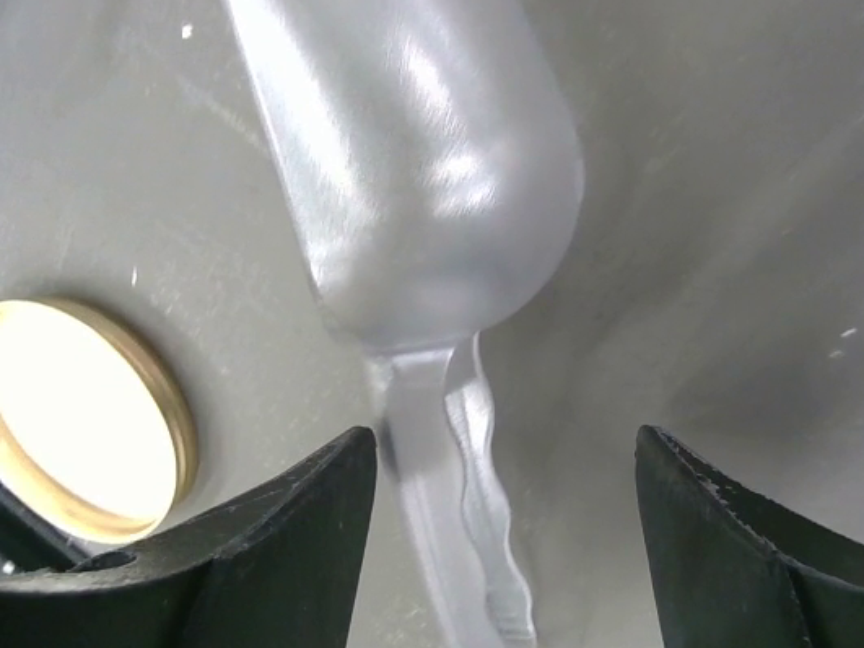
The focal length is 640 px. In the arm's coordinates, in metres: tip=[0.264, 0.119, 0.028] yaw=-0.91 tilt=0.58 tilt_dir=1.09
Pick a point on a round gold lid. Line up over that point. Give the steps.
Round gold lid: pixel (100, 450)
Spot straight below the gripper: (523, 412)
Gap right in the picture: about -0.148 m
Gap up in the picture: about -0.033 m
Picture right, in the arm's axes = (cos(yaw), sin(yaw)) = (cos(-0.91), sin(-0.91)) = (0.614, -0.790)
Picture up, in the arm's axes = (-sin(yaw), cos(yaw)) = (0.790, 0.614)
Move = gap right * picture right + gap up * picture up = -0.148 * (0.614, -0.790) + (-0.033) * (0.790, 0.614) = (-0.117, 0.097) m
Target = tip + move = (0.264, 0.119) + (-0.117, 0.097) = (0.147, 0.216) m
Distance to move = sqrt((-0.117)^2 + 0.097^2) = 0.152 m
Lined up before the move (within 0.02 m)? 0.152 >= 0.02, so no
